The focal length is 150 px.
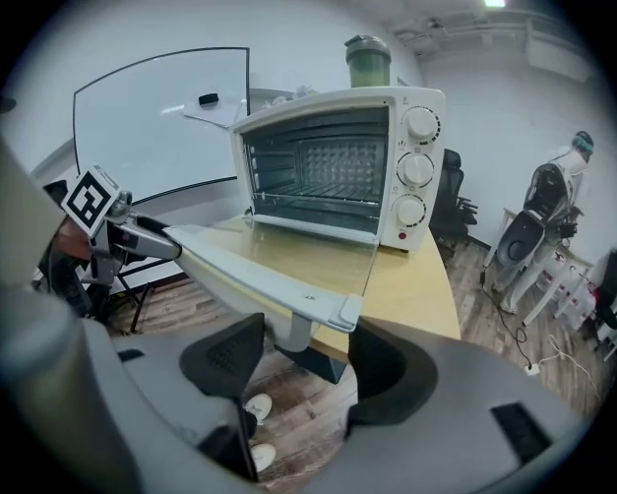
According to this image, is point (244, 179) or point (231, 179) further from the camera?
point (231, 179)

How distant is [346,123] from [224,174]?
864 millimetres

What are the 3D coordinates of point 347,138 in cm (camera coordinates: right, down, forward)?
(12.0, -33.0, 38.0)

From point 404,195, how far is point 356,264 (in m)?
0.134

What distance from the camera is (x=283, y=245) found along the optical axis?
0.309 meters

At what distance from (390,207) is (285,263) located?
0.650 feet

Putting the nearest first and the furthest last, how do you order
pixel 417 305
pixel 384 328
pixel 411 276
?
pixel 384 328 < pixel 417 305 < pixel 411 276

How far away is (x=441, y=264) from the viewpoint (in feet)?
0.742

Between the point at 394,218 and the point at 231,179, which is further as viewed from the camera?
the point at 231,179

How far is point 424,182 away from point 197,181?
1.064 metres

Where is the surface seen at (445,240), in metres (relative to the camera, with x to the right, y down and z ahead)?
(1.777, -0.072, 1.521)

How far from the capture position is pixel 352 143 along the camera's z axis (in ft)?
1.259

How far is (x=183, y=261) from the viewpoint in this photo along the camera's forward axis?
7.26 inches

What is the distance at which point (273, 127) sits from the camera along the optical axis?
10.22 inches

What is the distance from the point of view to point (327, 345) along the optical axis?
0.139 metres

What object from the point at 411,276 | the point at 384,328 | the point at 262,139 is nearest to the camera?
the point at 384,328

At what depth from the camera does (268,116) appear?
0.222m

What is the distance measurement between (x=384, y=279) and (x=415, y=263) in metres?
0.086

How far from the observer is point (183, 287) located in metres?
1.103

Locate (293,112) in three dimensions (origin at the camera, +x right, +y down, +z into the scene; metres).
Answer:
(-0.026, -0.233, 0.202)

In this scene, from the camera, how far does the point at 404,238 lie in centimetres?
22.3

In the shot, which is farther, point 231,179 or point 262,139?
point 231,179

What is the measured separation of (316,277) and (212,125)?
1028 mm
